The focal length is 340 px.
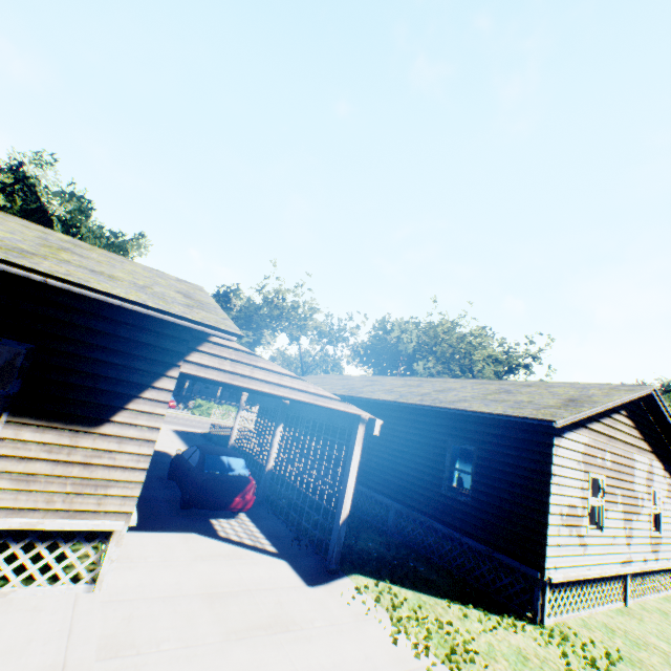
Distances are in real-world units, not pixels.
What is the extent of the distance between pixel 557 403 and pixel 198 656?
9.56m

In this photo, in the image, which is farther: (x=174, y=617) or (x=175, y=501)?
(x=175, y=501)

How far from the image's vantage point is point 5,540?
16.2 ft

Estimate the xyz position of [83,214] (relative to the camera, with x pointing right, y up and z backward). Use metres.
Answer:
(-50.97, 24.48, -67.81)

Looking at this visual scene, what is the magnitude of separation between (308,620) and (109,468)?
171 inches

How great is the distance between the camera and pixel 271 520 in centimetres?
1048

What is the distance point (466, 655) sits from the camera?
5.93 meters

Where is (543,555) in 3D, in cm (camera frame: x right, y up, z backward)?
(490, -517, -789)

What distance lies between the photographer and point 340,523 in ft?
26.5

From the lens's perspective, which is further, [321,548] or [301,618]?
[321,548]

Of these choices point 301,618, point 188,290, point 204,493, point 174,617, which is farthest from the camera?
point 204,493

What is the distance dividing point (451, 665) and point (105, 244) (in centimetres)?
8075

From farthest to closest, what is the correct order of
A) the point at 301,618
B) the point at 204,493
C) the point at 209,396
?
the point at 209,396, the point at 204,493, the point at 301,618

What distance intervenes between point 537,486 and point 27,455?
10478 millimetres

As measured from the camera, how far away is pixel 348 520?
40.4ft

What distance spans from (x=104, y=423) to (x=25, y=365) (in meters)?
1.42

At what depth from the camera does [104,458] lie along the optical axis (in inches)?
220

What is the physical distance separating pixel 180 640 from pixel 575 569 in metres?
9.23

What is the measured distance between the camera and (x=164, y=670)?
425 centimetres

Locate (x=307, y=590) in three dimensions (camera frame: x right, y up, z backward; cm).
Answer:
(-57, -524, -689)

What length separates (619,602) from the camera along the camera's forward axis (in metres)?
9.95

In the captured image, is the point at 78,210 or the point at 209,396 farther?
the point at 78,210

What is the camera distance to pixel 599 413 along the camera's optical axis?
32.9 ft
